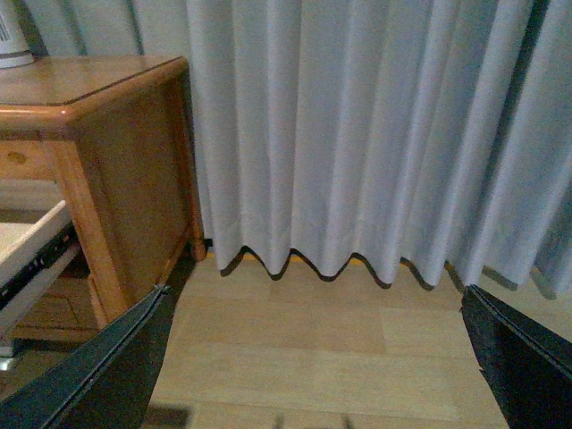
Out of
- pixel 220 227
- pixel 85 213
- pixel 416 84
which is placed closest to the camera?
pixel 85 213

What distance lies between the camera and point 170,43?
0.690m

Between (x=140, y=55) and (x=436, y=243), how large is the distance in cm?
77.2

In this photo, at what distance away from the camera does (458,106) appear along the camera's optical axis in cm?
72.0

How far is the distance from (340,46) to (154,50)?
0.367m

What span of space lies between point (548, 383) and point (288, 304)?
31.74 inches

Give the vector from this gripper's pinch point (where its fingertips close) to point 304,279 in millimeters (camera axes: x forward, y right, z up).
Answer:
(830, 39, -135)

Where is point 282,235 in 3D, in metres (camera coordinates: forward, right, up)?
(0.867, -0.008, -0.041)

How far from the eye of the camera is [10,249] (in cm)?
39.7

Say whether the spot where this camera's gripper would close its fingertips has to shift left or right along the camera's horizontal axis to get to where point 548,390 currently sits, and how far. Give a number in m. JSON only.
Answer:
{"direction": "right", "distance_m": 0.045}

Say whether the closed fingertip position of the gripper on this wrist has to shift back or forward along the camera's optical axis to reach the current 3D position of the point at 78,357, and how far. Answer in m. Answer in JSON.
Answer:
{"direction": "back", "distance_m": 0.029}

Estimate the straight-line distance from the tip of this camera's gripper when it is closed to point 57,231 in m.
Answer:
0.480

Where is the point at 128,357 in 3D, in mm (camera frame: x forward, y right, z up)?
(77, -35, -30)

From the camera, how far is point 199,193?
0.871m

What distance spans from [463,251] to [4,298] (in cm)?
88.2

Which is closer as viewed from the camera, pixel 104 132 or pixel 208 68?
pixel 104 132

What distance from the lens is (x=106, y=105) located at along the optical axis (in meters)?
0.444

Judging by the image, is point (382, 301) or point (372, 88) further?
point (382, 301)

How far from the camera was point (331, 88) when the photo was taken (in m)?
0.699

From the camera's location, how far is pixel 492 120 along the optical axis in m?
0.673

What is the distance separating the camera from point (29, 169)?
46.0cm

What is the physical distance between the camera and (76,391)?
6.3 cm

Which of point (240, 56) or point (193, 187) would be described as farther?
point (193, 187)

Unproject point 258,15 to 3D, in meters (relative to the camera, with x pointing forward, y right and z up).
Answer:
(0.651, -0.051, 0.374)

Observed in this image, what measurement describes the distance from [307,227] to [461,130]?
1.306 ft

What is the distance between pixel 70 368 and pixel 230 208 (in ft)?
2.594

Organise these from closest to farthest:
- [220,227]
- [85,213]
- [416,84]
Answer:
1. [85,213]
2. [416,84]
3. [220,227]
